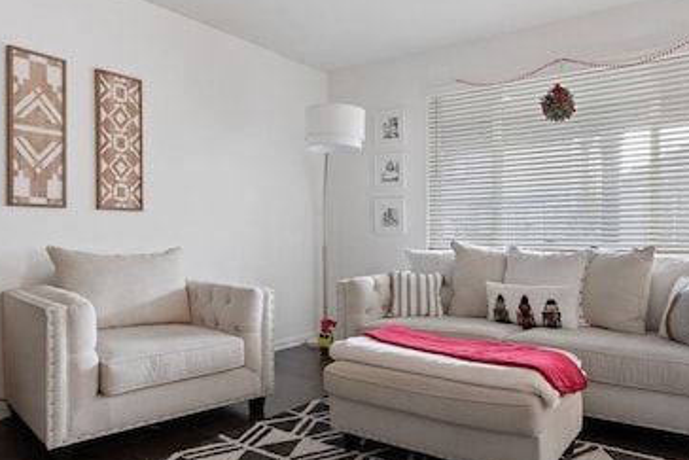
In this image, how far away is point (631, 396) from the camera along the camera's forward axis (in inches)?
103

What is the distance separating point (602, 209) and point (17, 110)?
3.73 m

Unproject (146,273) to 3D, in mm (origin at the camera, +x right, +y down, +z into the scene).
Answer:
(-1171, 266, 3275)

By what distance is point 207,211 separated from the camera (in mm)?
4169

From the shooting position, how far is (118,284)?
3.14m

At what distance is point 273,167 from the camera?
186 inches

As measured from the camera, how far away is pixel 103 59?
3.55 m

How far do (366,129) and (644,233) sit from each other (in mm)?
2438

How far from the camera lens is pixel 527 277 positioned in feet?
11.2

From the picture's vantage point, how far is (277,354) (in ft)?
14.7

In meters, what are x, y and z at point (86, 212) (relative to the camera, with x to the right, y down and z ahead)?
(-1.60, -0.10, 3.45)

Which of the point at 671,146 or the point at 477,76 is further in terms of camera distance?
the point at 477,76

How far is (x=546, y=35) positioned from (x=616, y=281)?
1966 mm

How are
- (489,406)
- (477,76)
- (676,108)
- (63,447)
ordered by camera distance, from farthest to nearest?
(477,76)
(676,108)
(63,447)
(489,406)

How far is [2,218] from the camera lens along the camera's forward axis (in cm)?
306

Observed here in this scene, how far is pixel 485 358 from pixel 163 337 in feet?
5.43

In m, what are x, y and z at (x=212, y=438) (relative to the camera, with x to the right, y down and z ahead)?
(-0.65, 1.04, 2.69)

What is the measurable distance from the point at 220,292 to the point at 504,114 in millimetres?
2545

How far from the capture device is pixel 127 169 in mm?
3659

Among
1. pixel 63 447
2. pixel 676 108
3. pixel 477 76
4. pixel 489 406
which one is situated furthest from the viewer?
pixel 477 76

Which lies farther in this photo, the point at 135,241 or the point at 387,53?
the point at 387,53

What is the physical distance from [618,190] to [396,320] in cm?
179

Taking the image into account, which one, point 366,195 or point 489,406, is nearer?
point 489,406
